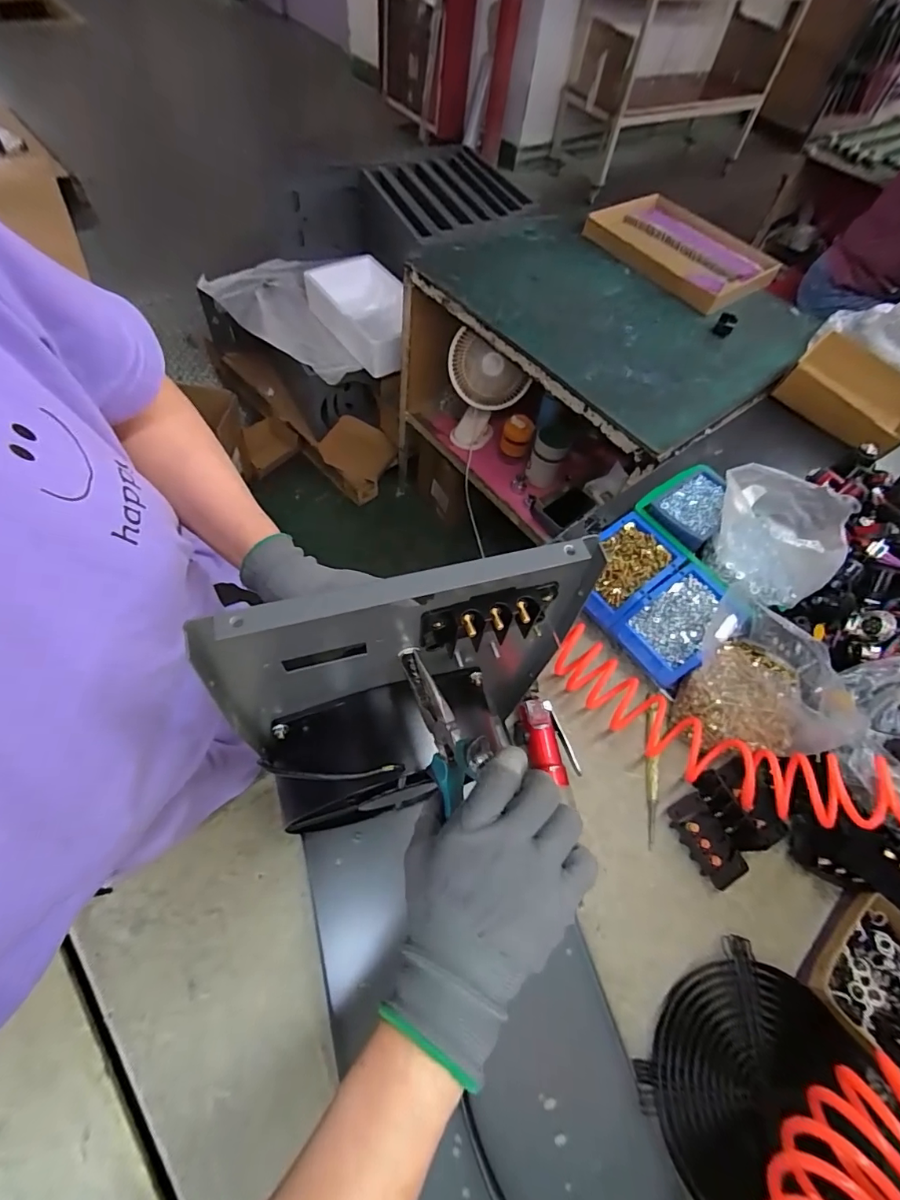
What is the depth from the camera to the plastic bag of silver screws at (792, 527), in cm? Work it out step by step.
Edges: (795, 476), (765, 605)
Real span across the line of sight ≈ 18.2 cm
Apparent span = √((795 - 765)² + (605 - 476)²) = 132 px
Focal length ≈ 470 px
Distance from the camera = focal length × real span / apparent span = 470 × 18.2 / 132 = 64.8 cm
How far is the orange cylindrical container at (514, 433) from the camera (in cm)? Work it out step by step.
Edges: (523, 414), (510, 458)
Real span across the line of sight ≈ 12.9 cm
Apparent span = √((523 - 510)² + (458 - 414)²) = 46 px
Distance from the camera = focal length × real span / apparent span = 470 × 12.9 / 46 = 131.8 cm
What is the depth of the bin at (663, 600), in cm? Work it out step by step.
Edges: (599, 536), (703, 640)
Real span across the line of sight ≈ 21.1 cm
Apparent span = √((703 - 599)² + (640 - 536)²) = 147 px
Distance from the camera = focal length × real span / apparent span = 470 × 21.1 / 147 = 67.5 cm
